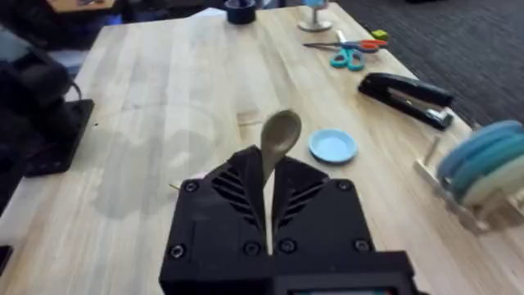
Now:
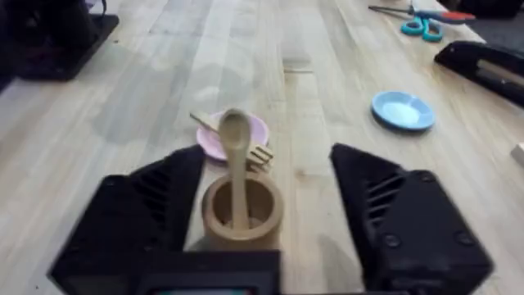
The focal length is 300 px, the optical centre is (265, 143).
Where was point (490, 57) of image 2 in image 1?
[394, 86]
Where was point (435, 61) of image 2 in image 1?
[358, 90]
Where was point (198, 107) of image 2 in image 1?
[174, 175]
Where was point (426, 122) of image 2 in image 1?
[351, 152]
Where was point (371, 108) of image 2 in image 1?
[309, 147]
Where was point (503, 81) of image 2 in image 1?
[408, 102]
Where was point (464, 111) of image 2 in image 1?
[380, 134]
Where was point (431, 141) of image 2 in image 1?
[355, 168]
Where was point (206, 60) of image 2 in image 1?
[174, 127]
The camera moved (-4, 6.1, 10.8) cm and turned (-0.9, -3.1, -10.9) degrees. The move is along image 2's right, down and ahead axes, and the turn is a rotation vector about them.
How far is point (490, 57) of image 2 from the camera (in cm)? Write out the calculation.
Same point in image 1: (394, 86)
Lens distortion: small
Without the rotation = (394, 86) rotated by (0.9, 3.1, 10.9) degrees = (423, 107)
Disparity in x = 423 - 490 = -67 px
Pixels from centre = 423 - 265 = 158 px
Depth = (focal length * move right - pixels from centre * move ahead) / disparity = (300 * (-4) - 158 * 10.8) / (-67) = (-1200 - 1706.4) / (-67) = -2906.4 / (-67) = 43.4 cm
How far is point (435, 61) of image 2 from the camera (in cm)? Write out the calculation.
Same point in image 1: (358, 90)
Lens distortion: small
Without the rotation = (358, 90) rotated by (0.9, 3.1, 10.9) degrees = (385, 105)
Disparity in x = 385 - 435 = -50 px
Pixels from centre = 385 - 265 = 120 px
Depth = (focal length * move right - pixels from centre * move ahead) / disparity = (300 * (-4) - 120 * 10.8) / (-50) = (-1200 - 1296) / (-50) = -2496 / (-50) = 49.9 cm
